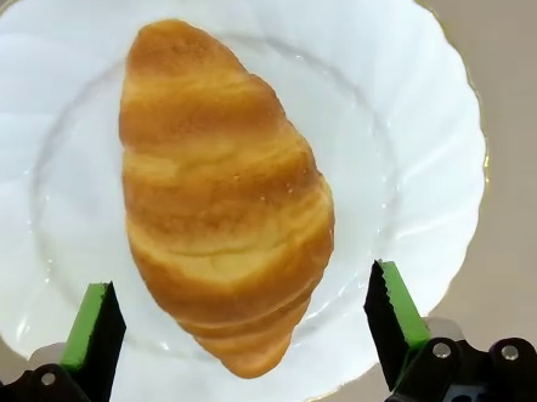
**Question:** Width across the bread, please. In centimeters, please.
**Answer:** 6.7cm

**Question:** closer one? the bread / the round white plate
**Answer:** The bread

